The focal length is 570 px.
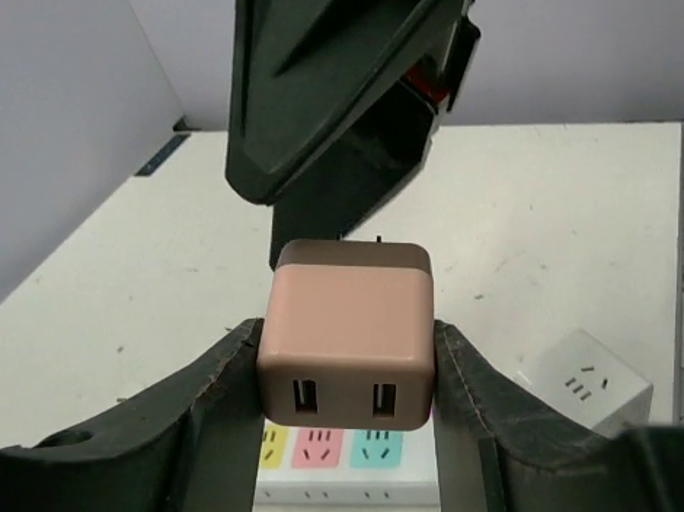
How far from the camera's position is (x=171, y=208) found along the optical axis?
2.424 ft

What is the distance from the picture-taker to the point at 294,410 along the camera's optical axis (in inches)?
5.29

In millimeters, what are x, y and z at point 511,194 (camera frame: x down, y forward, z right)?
(-63, 575, 173)

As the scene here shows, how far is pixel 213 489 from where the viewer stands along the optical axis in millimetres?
93

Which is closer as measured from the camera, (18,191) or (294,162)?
(294,162)

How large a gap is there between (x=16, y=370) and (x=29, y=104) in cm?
33.6

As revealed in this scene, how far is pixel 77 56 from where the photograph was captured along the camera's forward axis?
30.54 inches

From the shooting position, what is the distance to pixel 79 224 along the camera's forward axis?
2.610 ft

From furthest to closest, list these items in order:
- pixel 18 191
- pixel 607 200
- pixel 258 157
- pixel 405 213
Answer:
pixel 18 191, pixel 405 213, pixel 607 200, pixel 258 157

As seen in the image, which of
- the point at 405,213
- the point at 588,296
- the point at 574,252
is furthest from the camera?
the point at 405,213

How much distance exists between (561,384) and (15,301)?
617 mm

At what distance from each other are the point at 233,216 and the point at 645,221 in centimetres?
44.3

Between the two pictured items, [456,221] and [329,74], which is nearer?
[329,74]

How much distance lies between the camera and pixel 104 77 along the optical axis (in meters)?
0.81

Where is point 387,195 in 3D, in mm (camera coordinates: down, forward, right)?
(-25, 242, 20)

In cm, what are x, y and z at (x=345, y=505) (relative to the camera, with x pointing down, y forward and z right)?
(17.0, 38.4, 0.3)

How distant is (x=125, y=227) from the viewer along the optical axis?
73.5 cm

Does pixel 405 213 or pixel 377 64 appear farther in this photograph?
pixel 405 213

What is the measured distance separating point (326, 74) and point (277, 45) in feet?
0.05

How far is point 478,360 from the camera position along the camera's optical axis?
11.2cm

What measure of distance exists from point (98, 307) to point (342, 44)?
1.821 ft

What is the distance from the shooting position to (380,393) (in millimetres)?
129

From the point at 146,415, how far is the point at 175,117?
91.8 centimetres
